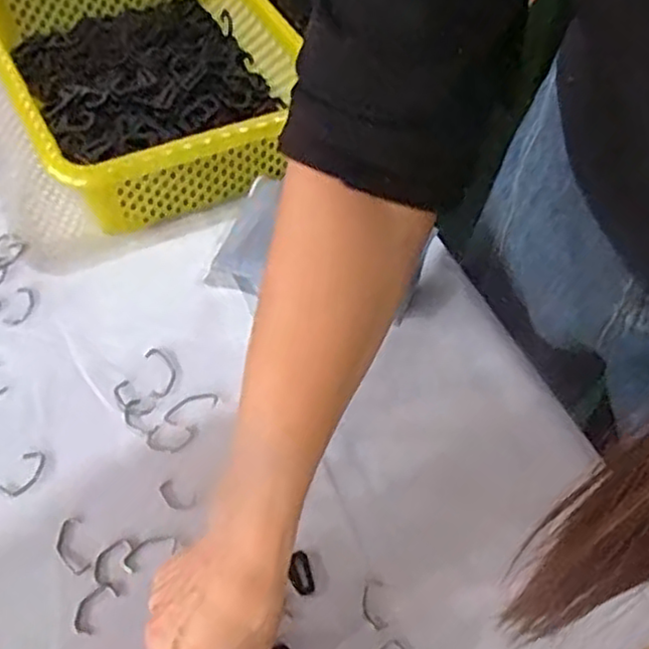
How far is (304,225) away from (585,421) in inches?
12.97

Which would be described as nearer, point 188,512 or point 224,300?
point 188,512

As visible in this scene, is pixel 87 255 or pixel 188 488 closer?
pixel 188 488

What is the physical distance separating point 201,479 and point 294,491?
16.3 centimetres

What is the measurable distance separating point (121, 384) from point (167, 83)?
33.6cm

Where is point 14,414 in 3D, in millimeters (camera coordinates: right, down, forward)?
(-227, 68, 525)

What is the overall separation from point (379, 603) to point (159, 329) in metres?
0.280

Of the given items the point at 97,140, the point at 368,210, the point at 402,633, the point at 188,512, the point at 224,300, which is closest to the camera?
the point at 368,210

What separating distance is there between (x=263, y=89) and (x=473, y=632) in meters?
0.545

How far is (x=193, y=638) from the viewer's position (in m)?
0.347

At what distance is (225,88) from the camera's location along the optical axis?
2.378 feet

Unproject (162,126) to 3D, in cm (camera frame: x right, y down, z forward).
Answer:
(-14.9, -18.1, 69.2)

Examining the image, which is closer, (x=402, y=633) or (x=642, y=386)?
(x=402, y=633)

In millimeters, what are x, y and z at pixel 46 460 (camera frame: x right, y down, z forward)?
(-197, 98, 501)

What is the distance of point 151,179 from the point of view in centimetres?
60.4

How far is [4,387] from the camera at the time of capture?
539 millimetres

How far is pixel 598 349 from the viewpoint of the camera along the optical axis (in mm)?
534

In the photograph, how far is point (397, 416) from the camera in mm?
515

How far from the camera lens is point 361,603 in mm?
441

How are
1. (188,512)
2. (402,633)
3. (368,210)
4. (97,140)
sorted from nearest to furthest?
(368,210) < (402,633) < (188,512) < (97,140)

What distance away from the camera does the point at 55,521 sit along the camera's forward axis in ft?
1.540

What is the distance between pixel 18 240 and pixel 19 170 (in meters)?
0.088

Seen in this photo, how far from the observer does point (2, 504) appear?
18.92 inches
